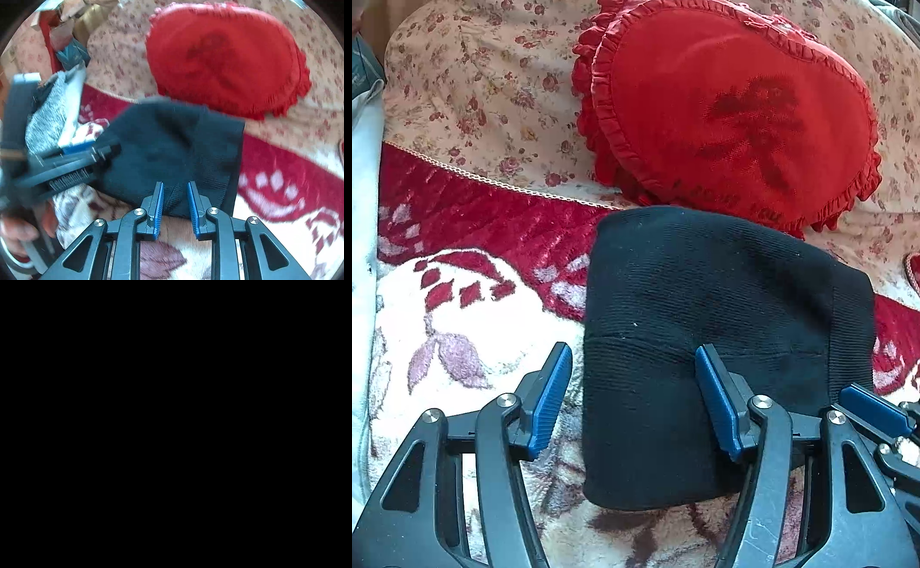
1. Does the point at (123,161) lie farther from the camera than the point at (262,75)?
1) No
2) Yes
1) No
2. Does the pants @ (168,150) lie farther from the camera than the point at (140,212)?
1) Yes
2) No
1) Yes
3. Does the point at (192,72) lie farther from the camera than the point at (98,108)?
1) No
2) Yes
1) No
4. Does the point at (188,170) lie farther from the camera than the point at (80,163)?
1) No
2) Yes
2) Yes
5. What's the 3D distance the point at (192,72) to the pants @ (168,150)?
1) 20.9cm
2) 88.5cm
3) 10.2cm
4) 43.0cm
1) 20.9cm
